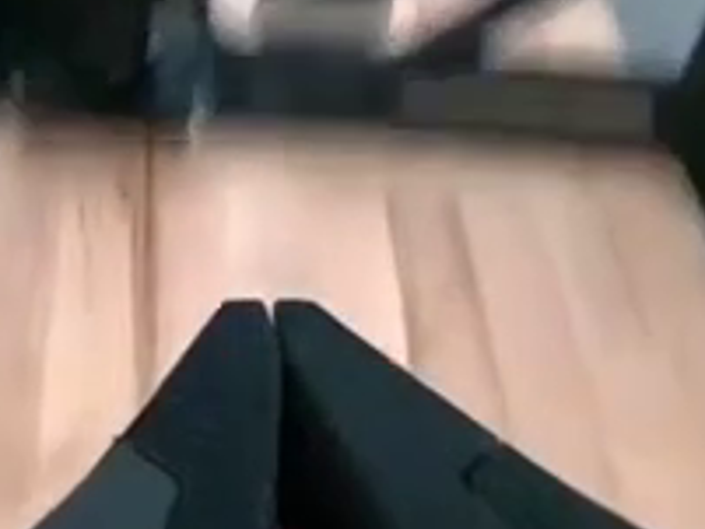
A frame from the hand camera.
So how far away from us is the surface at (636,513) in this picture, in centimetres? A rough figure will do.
Estimated at 57 centimetres.
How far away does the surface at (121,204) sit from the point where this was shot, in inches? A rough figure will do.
It's 25 inches away.
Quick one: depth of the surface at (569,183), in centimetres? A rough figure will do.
Estimated at 72 centimetres.
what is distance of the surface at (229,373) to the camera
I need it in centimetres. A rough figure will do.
That's 9 centimetres.
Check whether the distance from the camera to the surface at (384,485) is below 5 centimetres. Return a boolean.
False
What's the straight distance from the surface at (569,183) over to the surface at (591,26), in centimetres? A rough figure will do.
Estimated: 17 centimetres.
